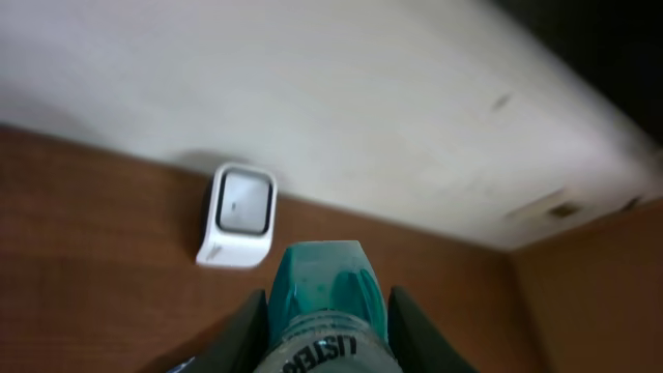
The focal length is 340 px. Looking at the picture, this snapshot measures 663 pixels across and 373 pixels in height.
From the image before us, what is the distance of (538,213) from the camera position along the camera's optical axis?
0.752m

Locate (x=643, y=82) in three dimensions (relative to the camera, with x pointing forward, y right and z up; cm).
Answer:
(42.6, 39.9, 13.4)

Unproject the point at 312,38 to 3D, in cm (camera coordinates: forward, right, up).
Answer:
(33.7, -2.0, 14.9)

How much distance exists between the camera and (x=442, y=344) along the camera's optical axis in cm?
6.4

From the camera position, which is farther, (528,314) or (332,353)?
(528,314)

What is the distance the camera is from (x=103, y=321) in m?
0.360

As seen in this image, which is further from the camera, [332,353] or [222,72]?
[222,72]

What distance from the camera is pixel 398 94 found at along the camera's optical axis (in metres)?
0.409

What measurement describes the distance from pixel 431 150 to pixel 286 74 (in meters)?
0.257

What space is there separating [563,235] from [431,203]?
449 mm

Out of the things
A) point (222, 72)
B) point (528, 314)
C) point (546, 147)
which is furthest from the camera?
point (528, 314)

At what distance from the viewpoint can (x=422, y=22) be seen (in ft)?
1.080

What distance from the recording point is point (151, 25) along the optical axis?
0.311 m

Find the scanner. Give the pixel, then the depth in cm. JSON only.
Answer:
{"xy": [238, 212], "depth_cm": 43.5}

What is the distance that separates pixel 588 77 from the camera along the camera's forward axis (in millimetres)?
411

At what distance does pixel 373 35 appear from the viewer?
338 millimetres

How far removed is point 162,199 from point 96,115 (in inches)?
5.09

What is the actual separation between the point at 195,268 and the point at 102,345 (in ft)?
0.411
